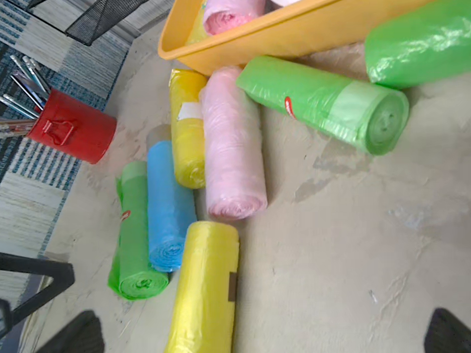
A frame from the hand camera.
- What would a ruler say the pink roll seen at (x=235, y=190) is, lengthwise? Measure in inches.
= 5.5
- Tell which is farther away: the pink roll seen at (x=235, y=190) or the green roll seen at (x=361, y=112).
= pink roll
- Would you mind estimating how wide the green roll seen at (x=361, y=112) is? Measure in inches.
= 1.5
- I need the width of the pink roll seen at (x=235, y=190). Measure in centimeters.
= 5.0
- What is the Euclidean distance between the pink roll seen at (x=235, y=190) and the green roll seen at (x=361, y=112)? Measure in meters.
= 0.113
